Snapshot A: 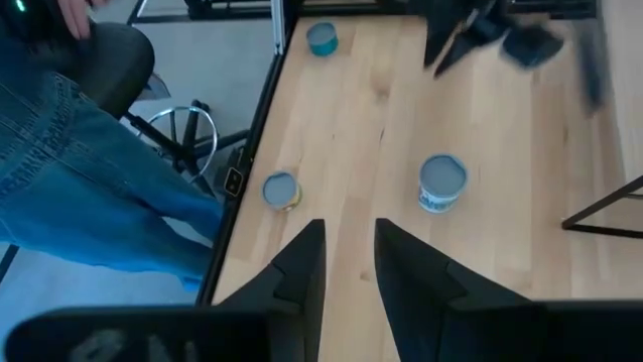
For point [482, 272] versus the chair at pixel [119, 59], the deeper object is the chair at pixel [119, 59].
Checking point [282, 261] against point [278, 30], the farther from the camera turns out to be point [278, 30].
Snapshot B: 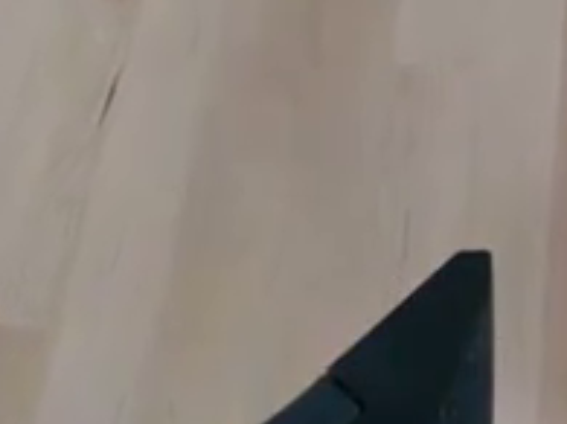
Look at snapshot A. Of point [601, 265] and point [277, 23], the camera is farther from point [277, 23].
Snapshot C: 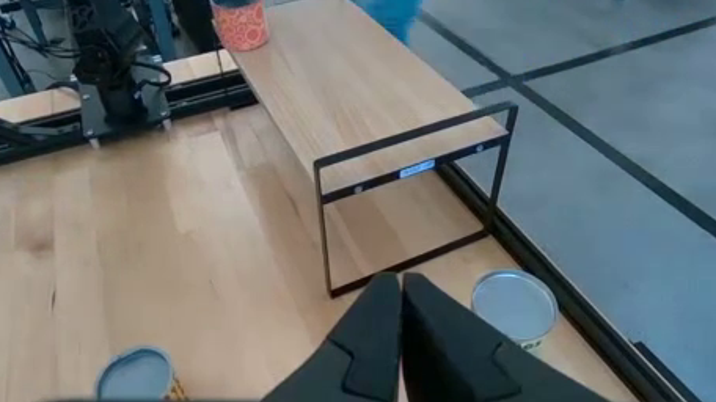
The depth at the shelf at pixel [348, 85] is 56.5 centimetres.
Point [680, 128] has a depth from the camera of 218.5 centimetres.
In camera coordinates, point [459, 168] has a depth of 66.1 centimetres.
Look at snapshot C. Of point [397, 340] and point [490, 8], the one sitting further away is point [490, 8].
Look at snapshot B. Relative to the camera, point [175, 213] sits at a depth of 50.4 centimetres.
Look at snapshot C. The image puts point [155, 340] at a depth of 50.2 centimetres.
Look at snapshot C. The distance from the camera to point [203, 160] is 70.7 centimetres.
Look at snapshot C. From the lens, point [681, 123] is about 221.4 centimetres away.
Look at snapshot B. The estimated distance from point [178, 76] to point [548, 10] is 20.9 centimetres.
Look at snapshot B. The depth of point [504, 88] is 50.4 centimetres.
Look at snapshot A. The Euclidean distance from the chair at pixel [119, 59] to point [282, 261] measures 117.7 centimetres.
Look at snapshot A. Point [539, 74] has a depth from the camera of 55.7 centimetres.
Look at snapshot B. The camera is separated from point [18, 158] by 52.2 centimetres.
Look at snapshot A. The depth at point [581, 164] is 48.9 centimetres.
